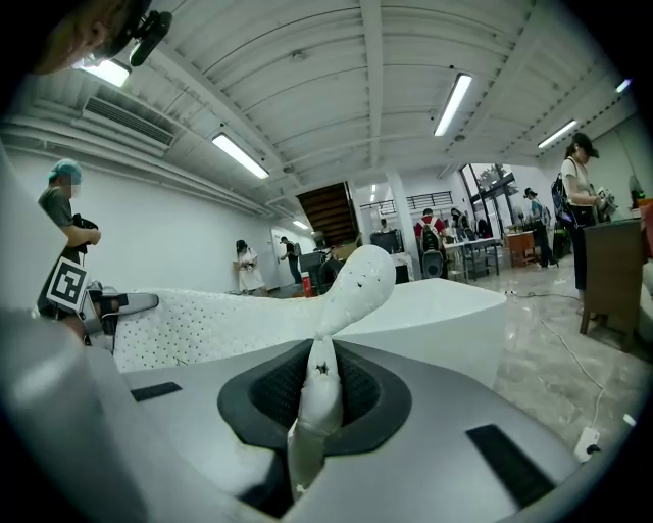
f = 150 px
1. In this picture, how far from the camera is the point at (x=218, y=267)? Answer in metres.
About 2.630 metres
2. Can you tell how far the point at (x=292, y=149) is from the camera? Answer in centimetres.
About 227.5 centimetres
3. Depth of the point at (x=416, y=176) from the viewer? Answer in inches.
About 195.7 inches
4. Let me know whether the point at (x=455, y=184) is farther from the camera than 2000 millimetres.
Yes
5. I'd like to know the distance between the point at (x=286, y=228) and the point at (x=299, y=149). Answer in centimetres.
About 296.9 centimetres
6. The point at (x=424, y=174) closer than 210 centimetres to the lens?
No
